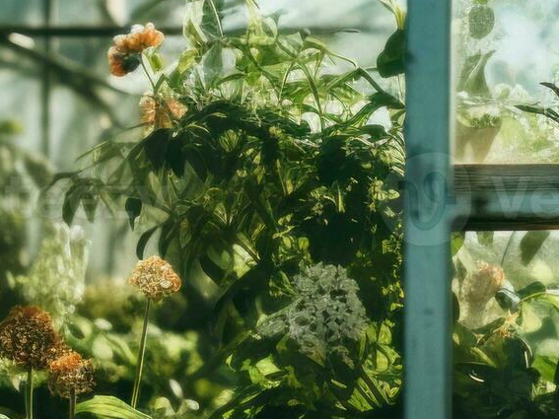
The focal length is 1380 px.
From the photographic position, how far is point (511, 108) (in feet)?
8.26

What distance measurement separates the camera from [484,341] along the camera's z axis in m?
2.77

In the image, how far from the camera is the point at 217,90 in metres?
3.46

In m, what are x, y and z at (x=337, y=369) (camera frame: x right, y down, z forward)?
(0.13, 0.35, 3.08)

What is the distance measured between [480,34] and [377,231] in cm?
71

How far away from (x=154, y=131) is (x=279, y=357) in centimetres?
63

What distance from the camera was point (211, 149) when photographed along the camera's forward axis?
3.23 meters

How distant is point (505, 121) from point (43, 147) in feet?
17.3

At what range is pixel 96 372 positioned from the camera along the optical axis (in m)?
4.12

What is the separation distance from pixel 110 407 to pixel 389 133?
0.95m

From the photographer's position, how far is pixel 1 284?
6871 mm

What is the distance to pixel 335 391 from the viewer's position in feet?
10.2

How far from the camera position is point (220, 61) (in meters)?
3.53

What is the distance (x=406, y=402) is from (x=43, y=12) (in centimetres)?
535

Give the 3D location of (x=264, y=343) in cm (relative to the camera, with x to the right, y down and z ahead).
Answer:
(-3, 30, 310)

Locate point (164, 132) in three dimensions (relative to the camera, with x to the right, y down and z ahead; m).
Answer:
(-0.26, -0.18, 3.28)

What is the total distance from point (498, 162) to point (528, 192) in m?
0.09

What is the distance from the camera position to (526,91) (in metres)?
2.51
